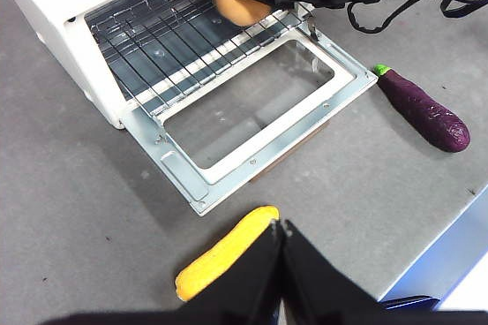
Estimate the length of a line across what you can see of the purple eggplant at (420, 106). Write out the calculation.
Actual size ~ 4.1 cm
Edges: (409, 122), (428, 96)
Size in pixels = sqrt((428 - 409)**2 + (122 - 96)**2) = 32 px
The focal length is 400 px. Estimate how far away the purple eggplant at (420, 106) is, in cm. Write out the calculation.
Depth = focal length * actual size / size in pixels = 400 * 4.1 / 32 = 51.2 cm
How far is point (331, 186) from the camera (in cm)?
49.4
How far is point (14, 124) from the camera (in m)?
0.52
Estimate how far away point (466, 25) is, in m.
0.64
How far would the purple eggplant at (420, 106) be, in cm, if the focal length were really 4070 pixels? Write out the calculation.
Depth = focal length * actual size / size in pixels = 4070 * 4.1 / 32 = 521.5 cm
